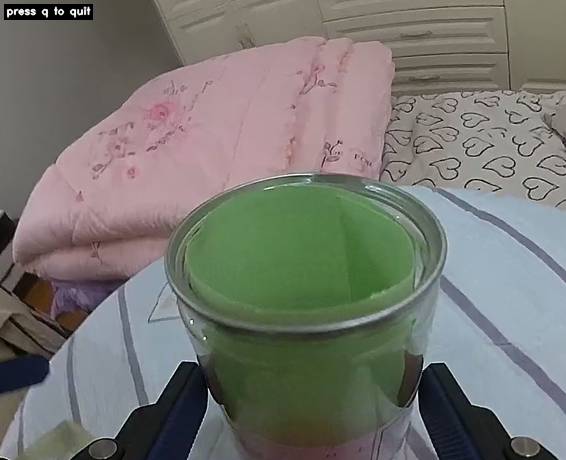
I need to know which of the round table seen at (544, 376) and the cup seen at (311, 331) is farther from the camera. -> the round table
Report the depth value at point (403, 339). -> approx. 86 millimetres
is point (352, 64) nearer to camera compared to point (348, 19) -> yes
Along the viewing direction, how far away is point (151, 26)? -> approx. 3152 millimetres
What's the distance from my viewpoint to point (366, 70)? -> approx. 1112 millimetres
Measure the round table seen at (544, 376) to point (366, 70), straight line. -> approx. 1106 millimetres
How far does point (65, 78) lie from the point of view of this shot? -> approx. 2444 millimetres
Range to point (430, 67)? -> approx. 1628 millimetres
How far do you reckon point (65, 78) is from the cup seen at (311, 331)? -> approx. 3072 millimetres
